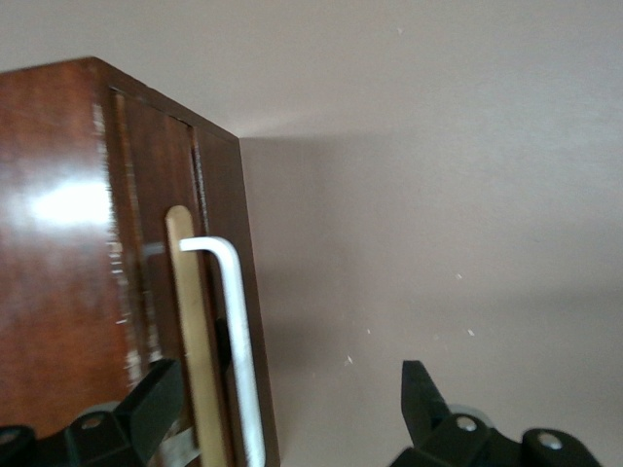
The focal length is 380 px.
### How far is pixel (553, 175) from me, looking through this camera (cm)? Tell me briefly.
33.9 centimeters or so.

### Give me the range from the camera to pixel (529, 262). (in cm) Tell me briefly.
34.7 centimeters or so.

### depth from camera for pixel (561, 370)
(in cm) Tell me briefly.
The depth is 35.0 centimeters.

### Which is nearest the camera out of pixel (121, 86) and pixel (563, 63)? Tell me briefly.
Pixel (121, 86), by the look of it.

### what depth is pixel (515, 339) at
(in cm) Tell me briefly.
Depth: 35.3 centimeters.

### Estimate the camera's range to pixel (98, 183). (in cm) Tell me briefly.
17.4 centimeters, roughly.

